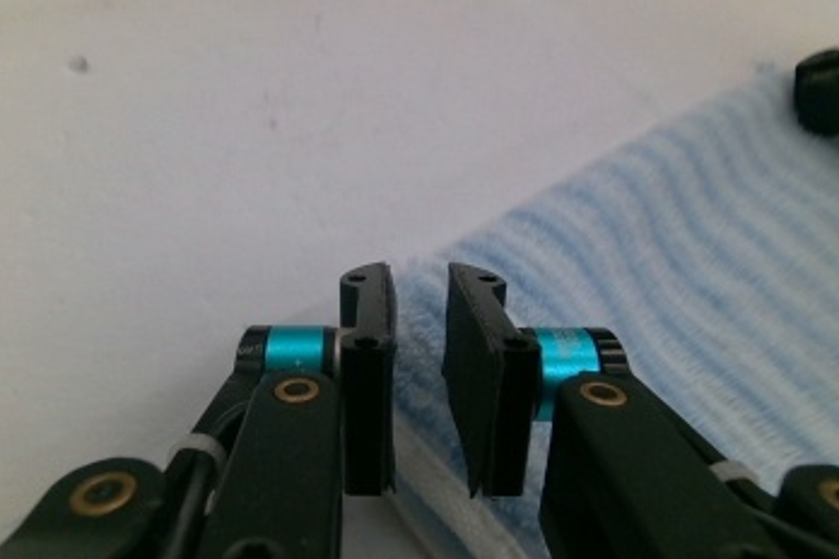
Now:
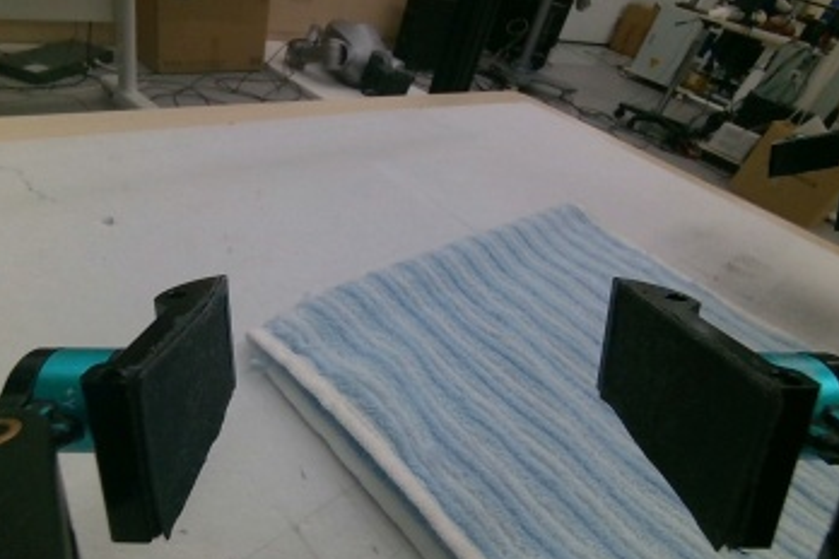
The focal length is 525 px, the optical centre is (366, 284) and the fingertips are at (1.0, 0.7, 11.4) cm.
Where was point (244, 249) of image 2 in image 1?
[296, 121]
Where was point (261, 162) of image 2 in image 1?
out of view
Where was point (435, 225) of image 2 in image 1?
[582, 86]
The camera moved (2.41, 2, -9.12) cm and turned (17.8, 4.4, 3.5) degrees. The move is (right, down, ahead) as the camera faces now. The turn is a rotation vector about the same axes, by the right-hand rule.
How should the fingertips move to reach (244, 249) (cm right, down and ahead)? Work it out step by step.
Same point in image 1: (296, 121)
Lens distortion: small
With the camera's turn undone = (296, 121) rotated by (-17.8, -4.4, -3.5) degrees = (254, 294)
Disparity in y = 294 − 249 = 45 px
Pixels from centre = 294 − 284 = 10 px
Depth = (focal length × move down − pixels from centre × move ahead) / disparity = (525 × 2 − 10 × (-9.12)) / 45 = (1050 − (-91.2)) / 45 = 1141.2 / 45 = 25.4 cm
Right of the camera = (x − centre x) × depth / focal length = (244 − 366) × 25.4 / 525 = -5.9 cm
Down from the camera = (y − centre y) × depth / focal length = (249 − 284) × 25.4 / 525 = -1.7 cm
Offset = (right, down, depth) − fingertips = (-5.9, -1.7, 25.4) − (1.0, 0.7, 11.4) = (-6.9, -2.4, 14.0) cm
Is that point where the fingertips would close? no
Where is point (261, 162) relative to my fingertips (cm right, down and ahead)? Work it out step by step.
Same point in image 1: out of view, so can't triangulate
Estimated depth ≈ 33.4 cm
Right of the camera = (x − centre x) × depth / focal length = (261 − 366) × 33.4 / 525 = -6.7 cm
Down from the camera = (y − centre y) × depth / focal length = (162 − 284) × 33.4 / 525 = -7.8 cm
Offset = (right, down, depth) − fingertips = (-6.7, -7.8, 33.4) − (1.0, 0.7, 11.4) = (-7.7, -8.5, 22.0) cm
Is that point where the fingertips would close? no
